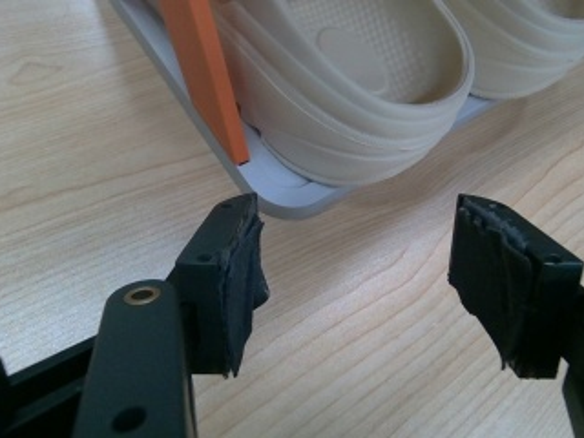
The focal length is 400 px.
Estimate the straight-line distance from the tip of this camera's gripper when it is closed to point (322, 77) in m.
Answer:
0.06

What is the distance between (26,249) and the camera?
6.03 inches

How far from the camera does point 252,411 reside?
0.14 meters

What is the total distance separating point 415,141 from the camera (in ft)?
0.48

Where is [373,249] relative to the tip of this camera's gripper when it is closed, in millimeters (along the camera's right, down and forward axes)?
(20, 12, 69)

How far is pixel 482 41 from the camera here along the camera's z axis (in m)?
0.19

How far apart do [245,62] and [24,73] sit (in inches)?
4.12

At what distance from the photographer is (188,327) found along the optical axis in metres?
0.07

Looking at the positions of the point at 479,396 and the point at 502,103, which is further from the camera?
the point at 502,103

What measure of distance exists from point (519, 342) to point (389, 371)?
3.64 inches

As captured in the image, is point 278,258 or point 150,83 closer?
point 278,258

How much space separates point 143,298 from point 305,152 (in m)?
0.10

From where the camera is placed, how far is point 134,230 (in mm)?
163

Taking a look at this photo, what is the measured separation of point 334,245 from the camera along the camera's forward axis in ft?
0.58

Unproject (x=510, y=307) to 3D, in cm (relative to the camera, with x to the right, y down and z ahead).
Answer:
(4.4, 1.8, 7.7)

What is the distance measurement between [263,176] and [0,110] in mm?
114

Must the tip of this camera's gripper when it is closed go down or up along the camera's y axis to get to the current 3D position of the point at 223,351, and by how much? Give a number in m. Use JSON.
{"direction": "down", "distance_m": 0.023}

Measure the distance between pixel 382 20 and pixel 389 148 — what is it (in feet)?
0.23

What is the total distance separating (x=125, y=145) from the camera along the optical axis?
0.18m

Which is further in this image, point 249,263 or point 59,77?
point 59,77

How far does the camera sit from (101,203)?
6.52 inches

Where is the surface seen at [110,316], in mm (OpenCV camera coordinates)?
(-29, 16, 66)

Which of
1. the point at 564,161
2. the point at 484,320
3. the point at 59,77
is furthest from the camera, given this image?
the point at 564,161

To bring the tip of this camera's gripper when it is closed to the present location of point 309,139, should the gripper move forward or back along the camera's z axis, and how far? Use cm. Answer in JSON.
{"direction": "forward", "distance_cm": 4.2}

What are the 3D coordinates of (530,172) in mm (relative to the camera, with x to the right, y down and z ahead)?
(137, -27, 219)

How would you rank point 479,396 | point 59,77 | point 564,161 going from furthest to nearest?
point 564,161, point 59,77, point 479,396

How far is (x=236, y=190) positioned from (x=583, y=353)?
0.464ft
